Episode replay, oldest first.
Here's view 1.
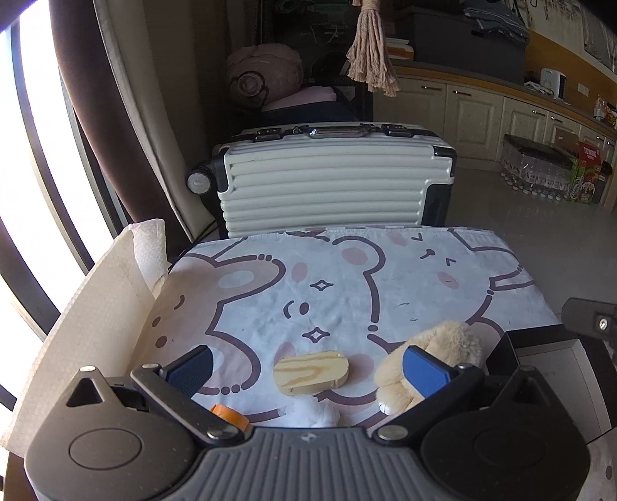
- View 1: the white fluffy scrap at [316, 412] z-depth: 0.290 meters
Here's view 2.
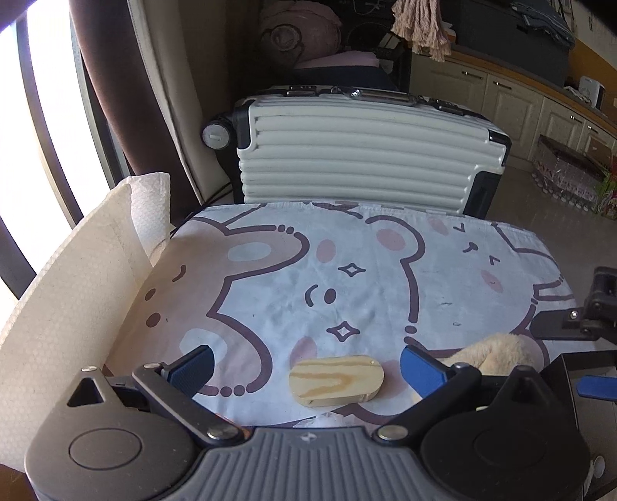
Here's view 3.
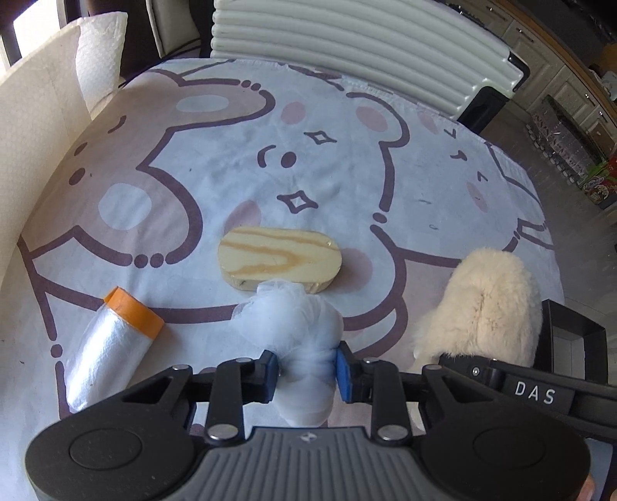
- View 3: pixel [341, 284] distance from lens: 0.238 meters
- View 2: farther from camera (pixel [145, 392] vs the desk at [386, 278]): the desk at [386, 278]
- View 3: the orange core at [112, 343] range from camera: 0.154 meters
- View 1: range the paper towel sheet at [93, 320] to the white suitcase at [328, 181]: 0.465 meters
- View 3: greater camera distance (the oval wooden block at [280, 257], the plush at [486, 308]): the oval wooden block
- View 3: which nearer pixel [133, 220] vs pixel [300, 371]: pixel [300, 371]
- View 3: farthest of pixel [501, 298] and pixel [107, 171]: pixel [107, 171]
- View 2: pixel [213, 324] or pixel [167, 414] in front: pixel [167, 414]
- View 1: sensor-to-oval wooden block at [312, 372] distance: 0.340 meters
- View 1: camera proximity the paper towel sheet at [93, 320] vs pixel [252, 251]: the paper towel sheet at [93, 320]
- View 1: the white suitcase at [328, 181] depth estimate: 0.526 meters
